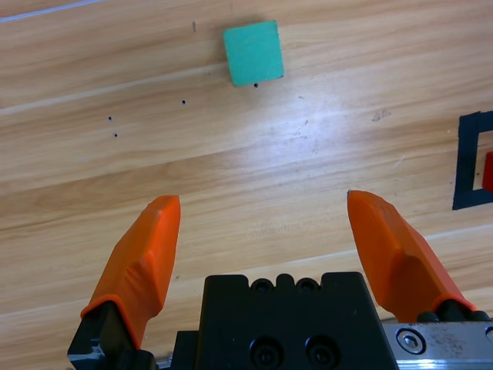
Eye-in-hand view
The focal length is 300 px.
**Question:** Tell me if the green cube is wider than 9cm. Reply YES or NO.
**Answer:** NO.

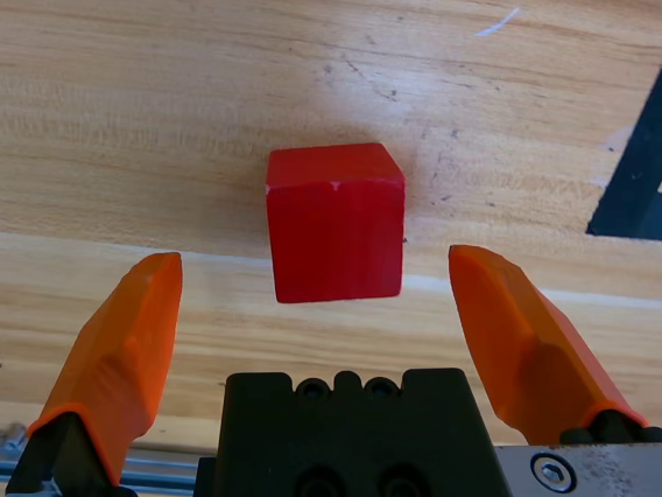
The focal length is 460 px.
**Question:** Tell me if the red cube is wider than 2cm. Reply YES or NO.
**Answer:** YES.

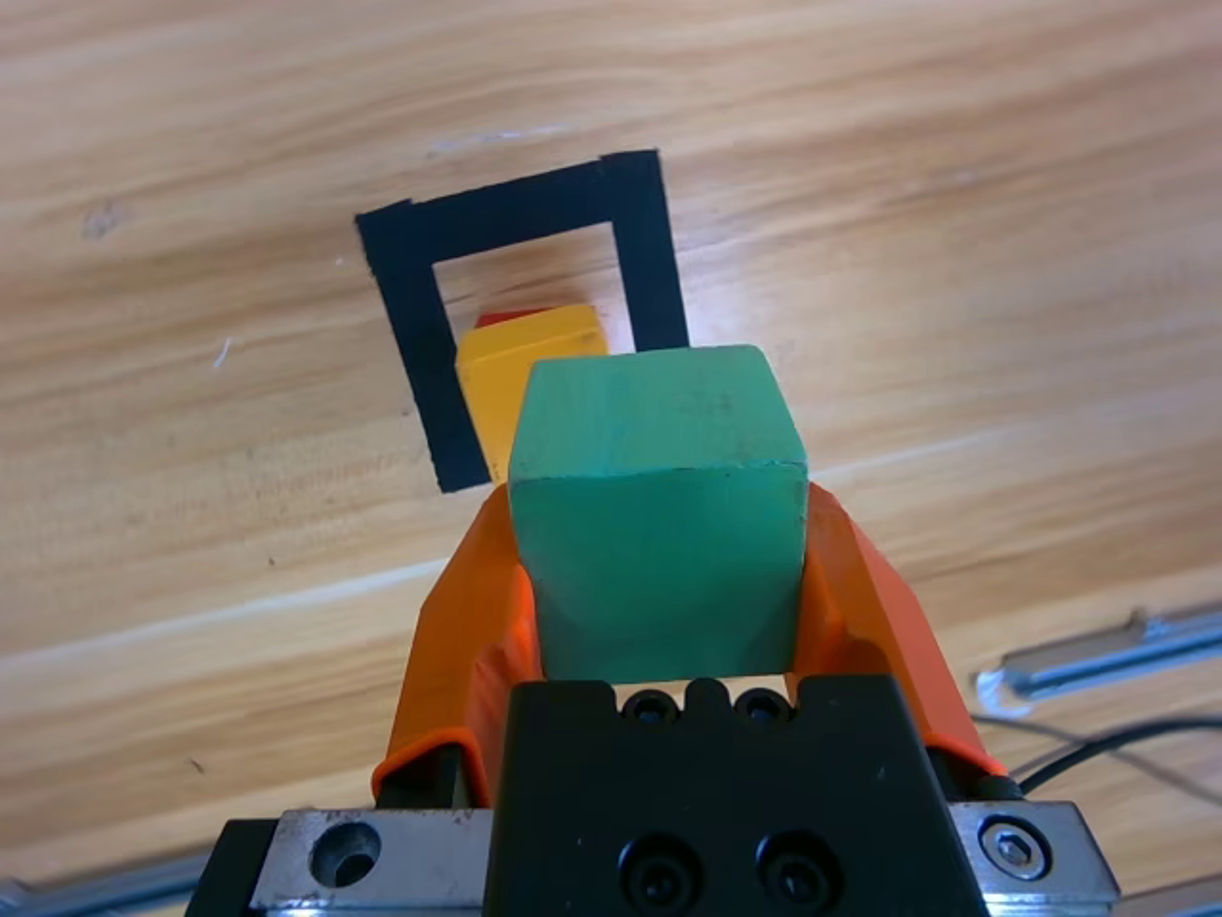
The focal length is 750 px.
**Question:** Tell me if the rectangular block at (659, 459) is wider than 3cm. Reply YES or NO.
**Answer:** YES.

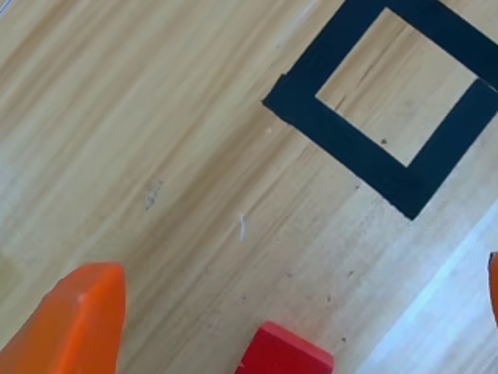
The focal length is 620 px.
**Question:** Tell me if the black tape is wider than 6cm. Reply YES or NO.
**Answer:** YES.

